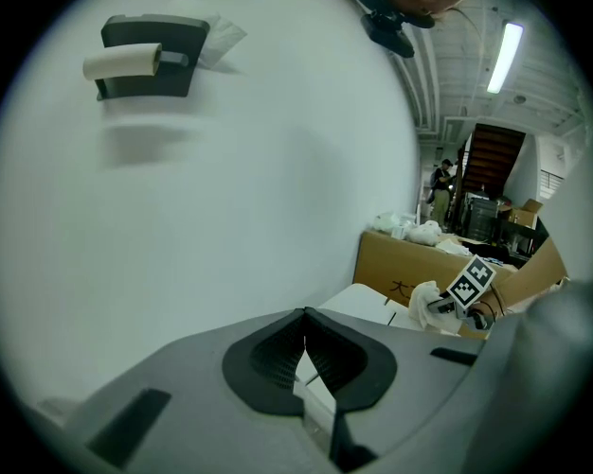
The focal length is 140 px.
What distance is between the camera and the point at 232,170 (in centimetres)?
25.0

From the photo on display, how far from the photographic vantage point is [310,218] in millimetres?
428

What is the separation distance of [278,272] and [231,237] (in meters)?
0.17

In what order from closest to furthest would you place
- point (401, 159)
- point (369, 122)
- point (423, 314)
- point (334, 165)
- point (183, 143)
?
point (183, 143) → point (423, 314) → point (334, 165) → point (369, 122) → point (401, 159)

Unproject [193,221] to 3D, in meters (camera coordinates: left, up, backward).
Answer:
(0.184, 0.027, -0.225)

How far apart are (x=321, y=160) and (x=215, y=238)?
0.36 metres

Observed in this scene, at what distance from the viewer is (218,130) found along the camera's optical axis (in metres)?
0.21

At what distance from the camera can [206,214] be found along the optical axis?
23.7cm

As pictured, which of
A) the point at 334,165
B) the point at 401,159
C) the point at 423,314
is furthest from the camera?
the point at 401,159

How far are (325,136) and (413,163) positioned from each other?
8.342ft

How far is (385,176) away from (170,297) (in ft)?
3.84

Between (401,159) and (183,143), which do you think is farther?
(401,159)

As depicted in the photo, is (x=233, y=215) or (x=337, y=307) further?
(x=337, y=307)

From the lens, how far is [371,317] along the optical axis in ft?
1.20

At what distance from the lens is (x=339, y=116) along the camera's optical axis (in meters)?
0.41

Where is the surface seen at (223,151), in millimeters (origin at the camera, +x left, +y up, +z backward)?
(137, 159, -228)

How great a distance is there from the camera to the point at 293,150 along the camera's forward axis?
0.33 m

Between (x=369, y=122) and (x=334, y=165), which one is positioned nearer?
(x=334, y=165)

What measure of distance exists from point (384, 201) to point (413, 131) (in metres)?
2.28

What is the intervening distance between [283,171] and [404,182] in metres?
1.74

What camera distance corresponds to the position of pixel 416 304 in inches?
12.88

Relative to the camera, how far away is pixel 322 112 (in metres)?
0.36

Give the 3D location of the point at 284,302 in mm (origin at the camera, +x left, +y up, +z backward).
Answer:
(38, -211, -437)
